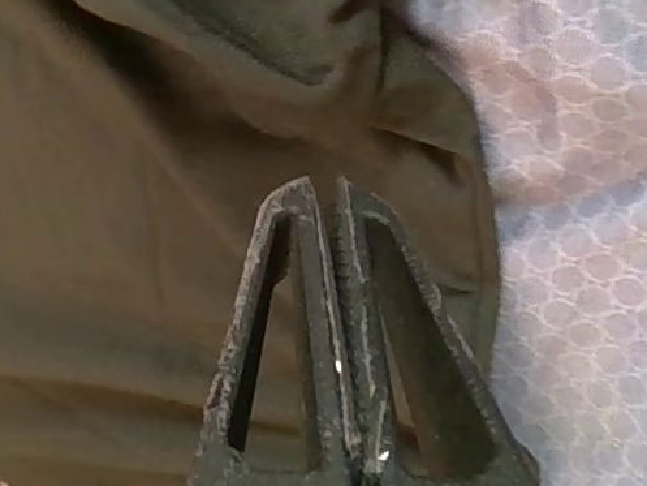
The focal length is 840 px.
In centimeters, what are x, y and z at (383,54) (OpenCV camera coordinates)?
(1.3, -4.2, 18.8)

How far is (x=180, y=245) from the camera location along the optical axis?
24.4cm

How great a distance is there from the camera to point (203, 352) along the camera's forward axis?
0.260 meters

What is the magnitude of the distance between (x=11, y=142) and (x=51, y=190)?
0.023 m

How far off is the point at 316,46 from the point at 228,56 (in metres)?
0.020

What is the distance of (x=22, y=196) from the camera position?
275 millimetres

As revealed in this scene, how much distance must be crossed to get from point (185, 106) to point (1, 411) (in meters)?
0.177

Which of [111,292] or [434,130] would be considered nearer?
[434,130]

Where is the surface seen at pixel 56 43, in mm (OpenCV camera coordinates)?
(-79, -59, 240)

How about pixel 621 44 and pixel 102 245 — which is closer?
pixel 621 44

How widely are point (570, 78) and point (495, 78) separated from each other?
1.7 cm

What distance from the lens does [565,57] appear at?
0.169 metres

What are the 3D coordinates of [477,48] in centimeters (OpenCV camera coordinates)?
(3.2, -4.1, 18.0)

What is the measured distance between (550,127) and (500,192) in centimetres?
2.0

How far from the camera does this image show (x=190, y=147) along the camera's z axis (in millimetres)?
227

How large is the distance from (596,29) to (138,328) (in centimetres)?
16.9

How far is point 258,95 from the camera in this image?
7.68 inches

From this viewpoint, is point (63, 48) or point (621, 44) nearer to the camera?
point (621, 44)

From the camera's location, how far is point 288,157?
0.217 m

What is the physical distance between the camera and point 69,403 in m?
0.308

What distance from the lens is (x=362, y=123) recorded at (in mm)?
196
